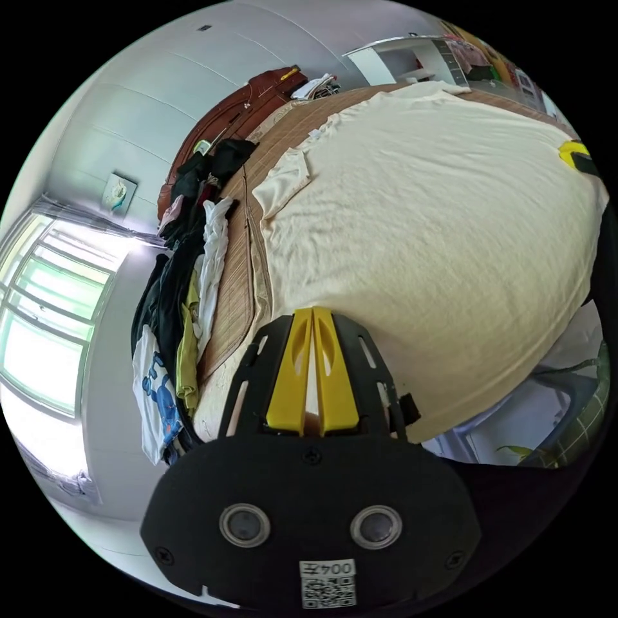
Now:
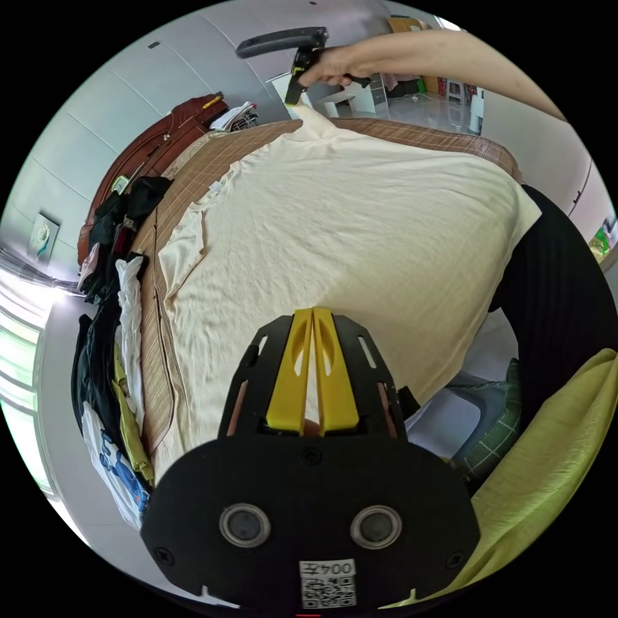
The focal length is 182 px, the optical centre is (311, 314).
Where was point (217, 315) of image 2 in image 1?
[330, 223]
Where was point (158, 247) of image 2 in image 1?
[250, 189]
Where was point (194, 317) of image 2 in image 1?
[296, 230]
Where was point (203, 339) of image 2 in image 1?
[308, 246]
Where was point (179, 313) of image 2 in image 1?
[277, 231]
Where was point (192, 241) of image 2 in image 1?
[294, 173]
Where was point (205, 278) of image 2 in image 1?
[312, 197]
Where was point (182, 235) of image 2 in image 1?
[281, 172]
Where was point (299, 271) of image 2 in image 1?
[431, 179]
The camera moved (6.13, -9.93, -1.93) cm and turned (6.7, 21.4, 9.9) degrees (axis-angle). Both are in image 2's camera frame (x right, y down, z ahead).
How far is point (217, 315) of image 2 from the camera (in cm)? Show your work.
Same point in image 1: (330, 223)
Lens distortion: too large to triangulate
Depth by eye ~ 26.4 cm
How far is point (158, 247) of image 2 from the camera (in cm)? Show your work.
Same point in image 1: (250, 189)
Lens distortion: too large to triangulate
Depth by eye ~ 51.6 cm
